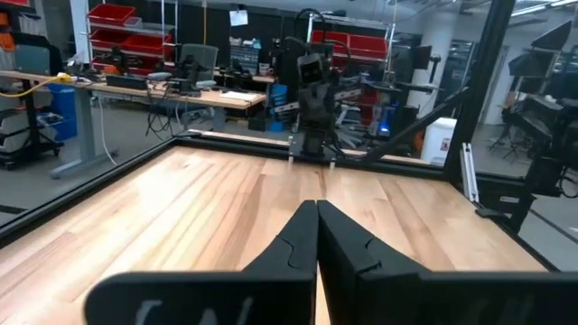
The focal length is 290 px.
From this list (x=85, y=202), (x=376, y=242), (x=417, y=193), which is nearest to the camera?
(x=376, y=242)

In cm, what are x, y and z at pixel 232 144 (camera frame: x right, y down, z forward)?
(-16.0, -5.5, 79.7)

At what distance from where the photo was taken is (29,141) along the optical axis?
8.077ft

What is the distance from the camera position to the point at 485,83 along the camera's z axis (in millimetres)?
666

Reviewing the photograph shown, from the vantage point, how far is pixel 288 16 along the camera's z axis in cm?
404.0

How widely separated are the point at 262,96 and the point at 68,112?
2.099 meters

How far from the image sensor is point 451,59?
403.4cm

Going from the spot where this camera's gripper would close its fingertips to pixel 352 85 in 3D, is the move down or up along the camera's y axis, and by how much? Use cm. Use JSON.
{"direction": "up", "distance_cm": 17.7}

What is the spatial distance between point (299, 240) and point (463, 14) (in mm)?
5083

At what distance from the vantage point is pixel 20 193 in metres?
2.051

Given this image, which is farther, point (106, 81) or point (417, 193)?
point (106, 81)

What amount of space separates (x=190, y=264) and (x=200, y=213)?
0.124 metres

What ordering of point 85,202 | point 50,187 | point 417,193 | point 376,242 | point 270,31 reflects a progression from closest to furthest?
1. point 376,242
2. point 85,202
3. point 417,193
4. point 50,187
5. point 270,31

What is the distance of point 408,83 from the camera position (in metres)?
3.678

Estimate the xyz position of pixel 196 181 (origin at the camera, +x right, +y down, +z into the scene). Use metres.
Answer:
(-0.188, 0.033, 0.578)

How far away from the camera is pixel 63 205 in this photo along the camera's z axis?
428 millimetres

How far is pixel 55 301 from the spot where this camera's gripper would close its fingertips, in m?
0.318

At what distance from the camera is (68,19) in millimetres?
3891

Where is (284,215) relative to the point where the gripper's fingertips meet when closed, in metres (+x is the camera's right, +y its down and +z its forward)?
(-0.023, 0.066, 0.388)

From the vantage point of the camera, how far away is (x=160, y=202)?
485 mm

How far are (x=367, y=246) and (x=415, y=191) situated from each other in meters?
0.658

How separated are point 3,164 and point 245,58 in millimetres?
2769

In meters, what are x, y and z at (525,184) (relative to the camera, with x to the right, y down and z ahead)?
(0.607, 0.051, 0.751)

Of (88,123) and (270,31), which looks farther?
(270,31)

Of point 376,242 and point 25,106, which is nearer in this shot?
point 376,242

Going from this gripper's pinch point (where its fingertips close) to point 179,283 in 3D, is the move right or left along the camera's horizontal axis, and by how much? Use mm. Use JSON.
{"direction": "left", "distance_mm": 24}

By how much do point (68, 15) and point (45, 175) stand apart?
2.788 metres
